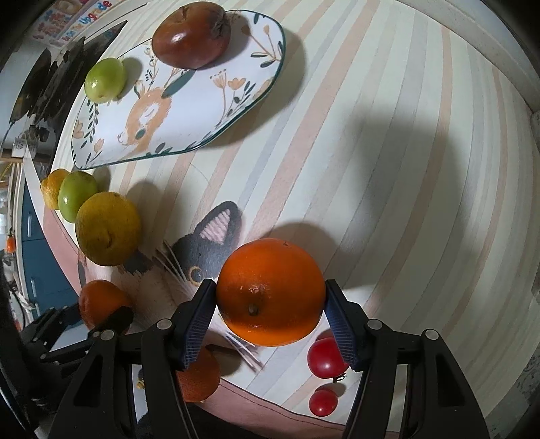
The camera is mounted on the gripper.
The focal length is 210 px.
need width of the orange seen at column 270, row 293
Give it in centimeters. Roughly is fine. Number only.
5
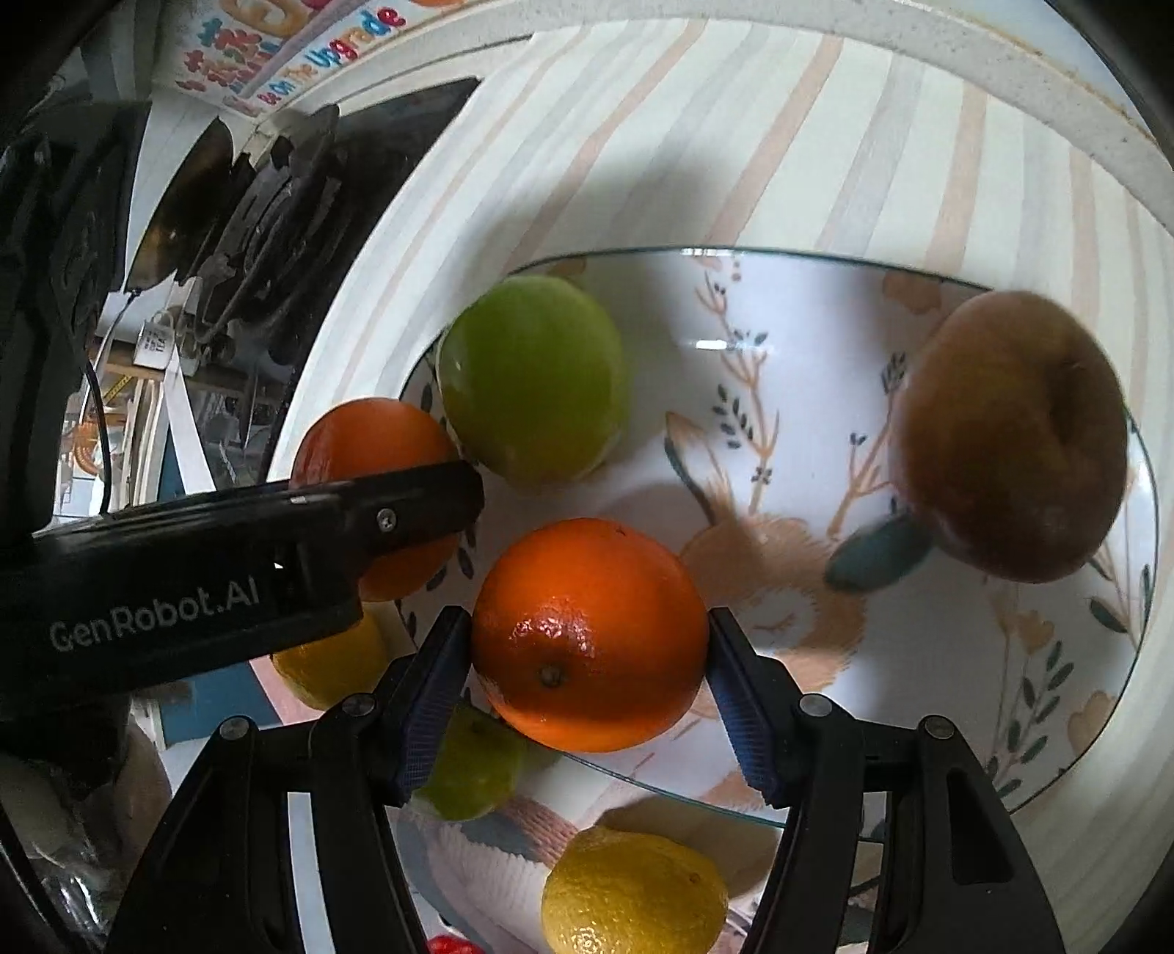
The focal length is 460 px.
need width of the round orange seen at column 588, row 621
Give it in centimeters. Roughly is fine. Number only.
5
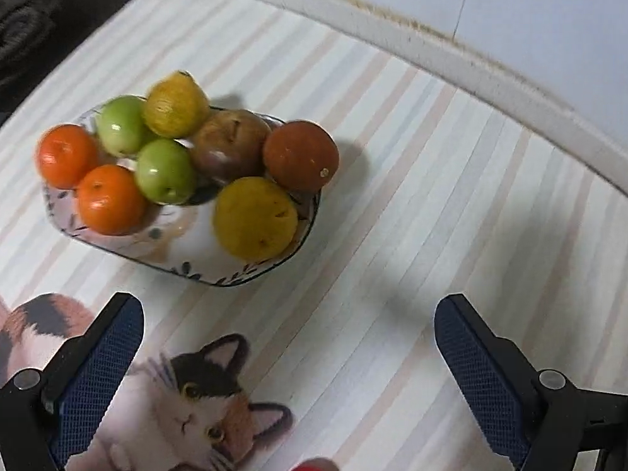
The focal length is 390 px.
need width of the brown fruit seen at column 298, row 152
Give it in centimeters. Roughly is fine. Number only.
6
